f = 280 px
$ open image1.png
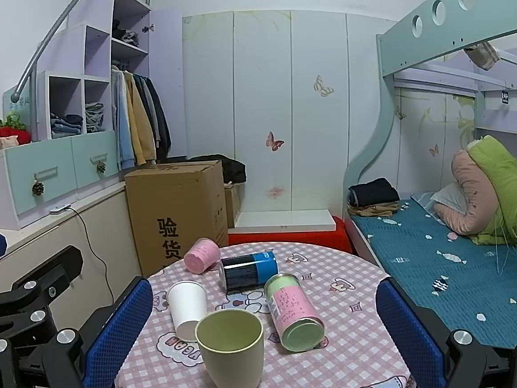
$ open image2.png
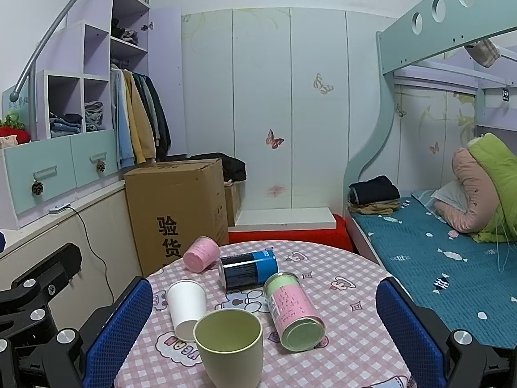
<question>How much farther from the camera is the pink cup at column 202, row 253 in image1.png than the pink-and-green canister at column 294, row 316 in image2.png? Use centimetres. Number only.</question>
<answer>24.4</answer>
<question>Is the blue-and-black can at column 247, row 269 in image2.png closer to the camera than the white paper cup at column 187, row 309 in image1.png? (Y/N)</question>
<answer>N.</answer>
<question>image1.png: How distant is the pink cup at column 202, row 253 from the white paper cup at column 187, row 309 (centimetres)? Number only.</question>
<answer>21.5</answer>
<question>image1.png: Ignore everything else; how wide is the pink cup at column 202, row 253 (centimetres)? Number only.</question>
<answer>9.1</answer>
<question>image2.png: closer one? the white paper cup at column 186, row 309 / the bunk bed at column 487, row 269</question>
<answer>white paper cup</answer>
